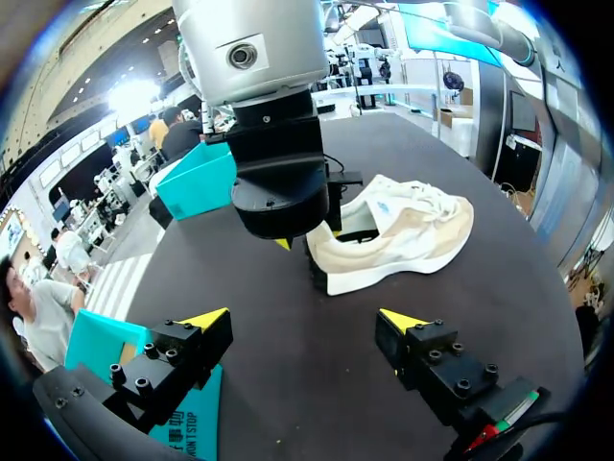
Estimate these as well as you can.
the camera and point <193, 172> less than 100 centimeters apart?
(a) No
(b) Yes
b
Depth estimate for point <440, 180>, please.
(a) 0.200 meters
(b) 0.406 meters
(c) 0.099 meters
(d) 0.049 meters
b
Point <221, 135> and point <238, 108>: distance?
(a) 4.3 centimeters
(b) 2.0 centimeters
a
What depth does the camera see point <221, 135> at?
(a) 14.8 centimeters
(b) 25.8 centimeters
a
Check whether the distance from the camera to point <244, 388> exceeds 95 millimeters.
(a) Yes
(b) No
a
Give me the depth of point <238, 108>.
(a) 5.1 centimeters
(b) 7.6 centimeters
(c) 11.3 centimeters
c
